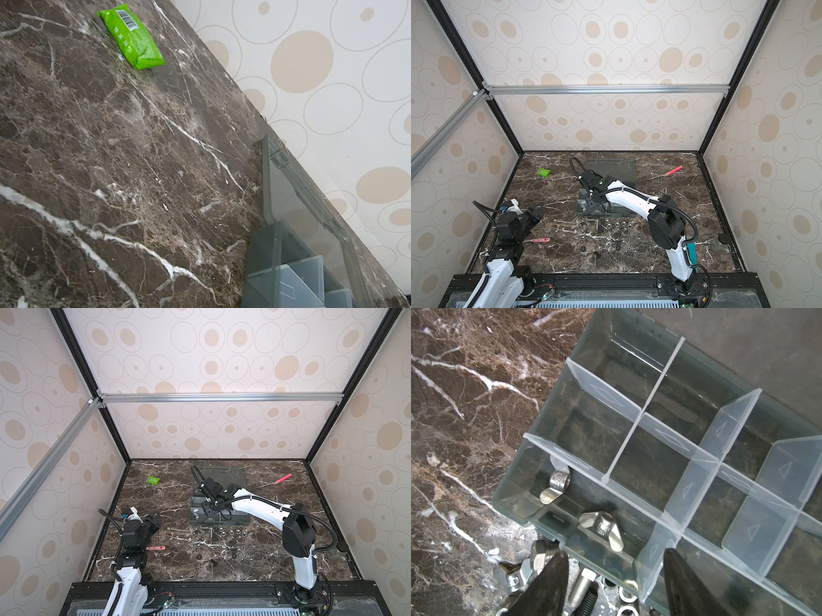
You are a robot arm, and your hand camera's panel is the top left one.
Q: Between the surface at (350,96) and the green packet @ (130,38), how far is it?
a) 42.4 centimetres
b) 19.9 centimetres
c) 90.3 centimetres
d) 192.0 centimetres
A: a) 42.4 centimetres
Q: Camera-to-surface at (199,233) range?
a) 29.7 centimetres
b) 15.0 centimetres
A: a) 29.7 centimetres
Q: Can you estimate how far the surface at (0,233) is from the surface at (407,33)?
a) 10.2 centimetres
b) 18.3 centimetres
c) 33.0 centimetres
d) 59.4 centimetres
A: d) 59.4 centimetres
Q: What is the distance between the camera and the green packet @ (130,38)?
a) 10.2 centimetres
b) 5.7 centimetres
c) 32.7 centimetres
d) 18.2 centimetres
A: c) 32.7 centimetres
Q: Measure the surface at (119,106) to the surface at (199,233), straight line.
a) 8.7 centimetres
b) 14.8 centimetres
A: b) 14.8 centimetres
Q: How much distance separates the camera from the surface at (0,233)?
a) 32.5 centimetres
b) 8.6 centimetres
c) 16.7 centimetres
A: c) 16.7 centimetres
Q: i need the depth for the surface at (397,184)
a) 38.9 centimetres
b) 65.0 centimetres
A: b) 65.0 centimetres
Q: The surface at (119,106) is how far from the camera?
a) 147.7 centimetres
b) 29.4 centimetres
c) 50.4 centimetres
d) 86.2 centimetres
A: b) 29.4 centimetres
